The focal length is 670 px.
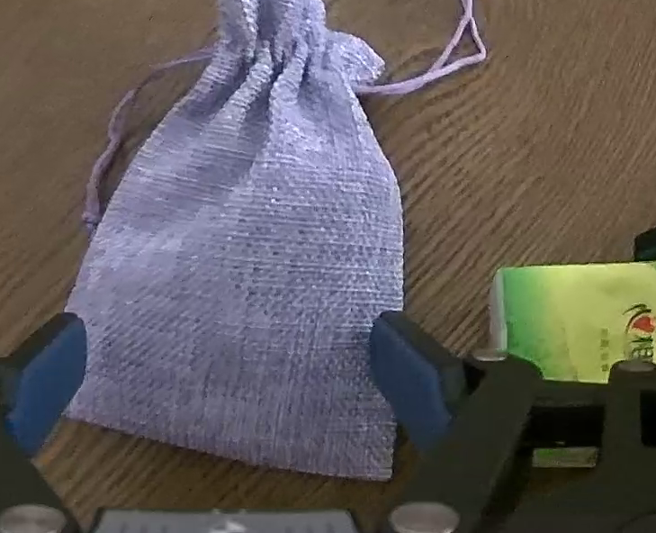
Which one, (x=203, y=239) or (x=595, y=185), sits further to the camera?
(x=595, y=185)

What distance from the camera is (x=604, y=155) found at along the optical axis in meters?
0.20

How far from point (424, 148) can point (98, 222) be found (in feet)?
0.34

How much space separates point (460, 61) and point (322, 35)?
0.163ft

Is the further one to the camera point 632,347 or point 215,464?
point 215,464

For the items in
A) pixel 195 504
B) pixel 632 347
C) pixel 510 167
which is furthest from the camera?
pixel 510 167

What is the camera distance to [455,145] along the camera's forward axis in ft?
0.66

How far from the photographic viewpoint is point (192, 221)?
170 millimetres

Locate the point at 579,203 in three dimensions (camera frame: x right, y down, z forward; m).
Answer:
(0.076, -0.017, 0.192)

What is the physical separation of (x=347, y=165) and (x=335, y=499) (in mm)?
88

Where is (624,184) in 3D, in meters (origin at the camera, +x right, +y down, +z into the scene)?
(0.092, -0.022, 0.193)

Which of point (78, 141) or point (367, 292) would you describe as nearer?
point (367, 292)

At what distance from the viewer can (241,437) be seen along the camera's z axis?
16.7 cm

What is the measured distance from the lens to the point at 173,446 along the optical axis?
18.0 centimetres

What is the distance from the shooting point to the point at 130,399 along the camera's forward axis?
0.17 meters

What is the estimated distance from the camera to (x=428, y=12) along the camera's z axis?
0.22m

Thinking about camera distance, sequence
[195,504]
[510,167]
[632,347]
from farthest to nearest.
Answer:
[510,167]
[195,504]
[632,347]

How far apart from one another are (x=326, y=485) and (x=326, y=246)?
6.5cm

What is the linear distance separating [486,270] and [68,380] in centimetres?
11.6

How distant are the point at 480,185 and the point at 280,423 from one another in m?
0.09

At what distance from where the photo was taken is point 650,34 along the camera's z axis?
208 millimetres

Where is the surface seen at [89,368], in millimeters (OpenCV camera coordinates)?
(-62, 28, 170)

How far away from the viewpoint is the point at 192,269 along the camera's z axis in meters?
0.16
